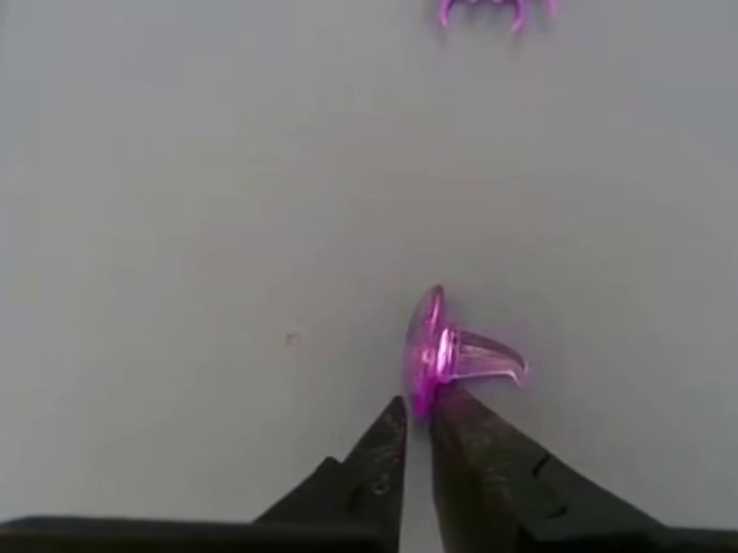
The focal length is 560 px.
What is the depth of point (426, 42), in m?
0.108
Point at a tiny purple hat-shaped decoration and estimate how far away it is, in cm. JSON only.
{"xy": [457, 353], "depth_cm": 10.3}
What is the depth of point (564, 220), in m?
0.102
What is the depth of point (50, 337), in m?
0.119
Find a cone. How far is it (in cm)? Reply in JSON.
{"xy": [491, 362], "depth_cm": 10.3}
